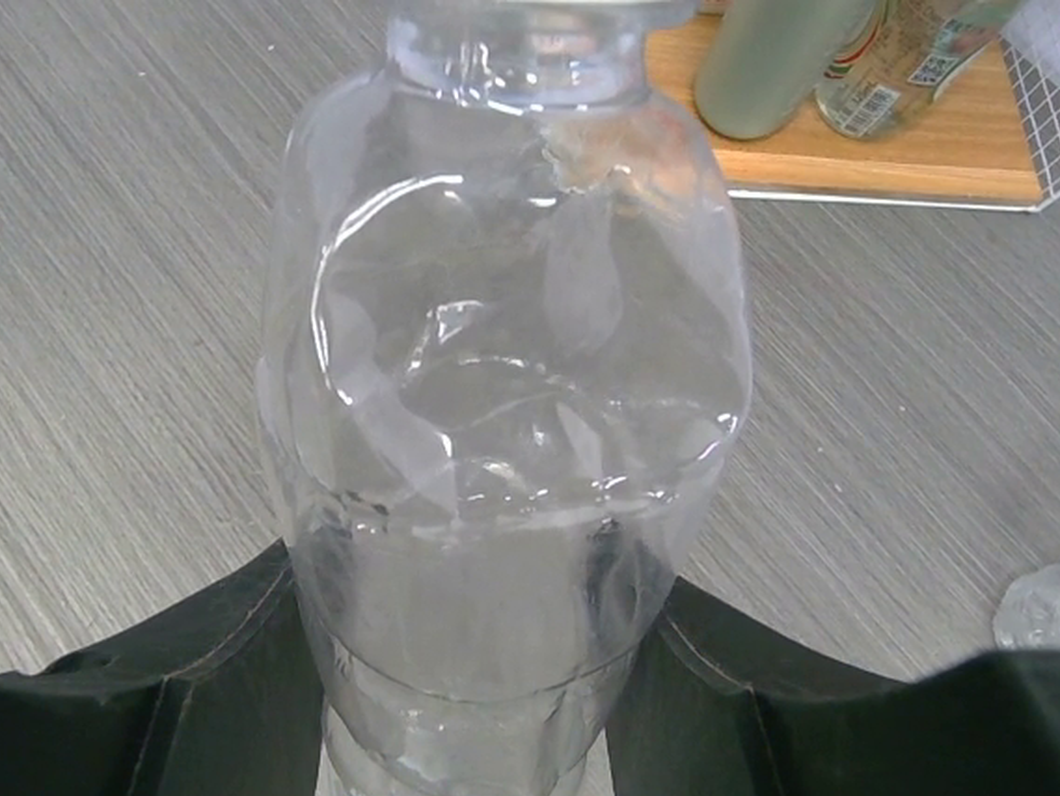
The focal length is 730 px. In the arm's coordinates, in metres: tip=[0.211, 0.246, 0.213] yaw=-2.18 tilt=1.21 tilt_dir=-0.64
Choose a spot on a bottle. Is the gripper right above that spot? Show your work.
Bottle: pixel (768, 56)
Where the gripper would land: (429, 627)
Error right in the image ≈ 0.158 m
Error up in the image ≈ 0.275 m
Image right, in the arm's axes = (cos(yaw), sin(yaw)) = (cos(-2.18), sin(-2.18)) = (-0.572, -0.820)
Image up, in the arm's axes = (-sin(yaw), cos(yaw)) = (0.820, -0.572)
Move = error right · image right + error up · image up = 0.158 · (-0.572, -0.820) + 0.275 · (0.820, -0.572) = (0.135, -0.287) m
New position = tip + move = (0.211, 0.246) + (0.135, -0.287) = (0.346, -0.041) m
Length of the move = √(0.135² + (-0.287)²) = 0.317 m
Lined up (within 0.02 m)? 0.317 ≥ 0.02, so no
